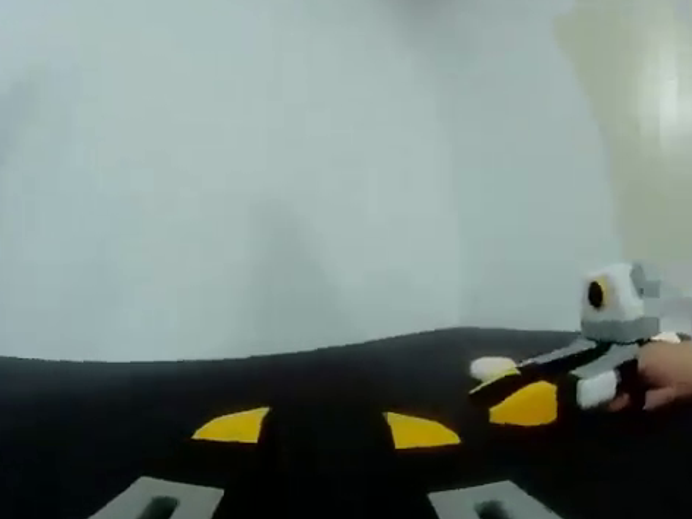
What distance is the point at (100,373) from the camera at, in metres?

0.317 meters

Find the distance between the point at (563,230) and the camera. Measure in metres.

0.631 meters

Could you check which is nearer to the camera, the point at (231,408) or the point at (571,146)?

The point at (231,408)

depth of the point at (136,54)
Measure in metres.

0.442 meters

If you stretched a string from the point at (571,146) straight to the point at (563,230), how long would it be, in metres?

0.217 meters

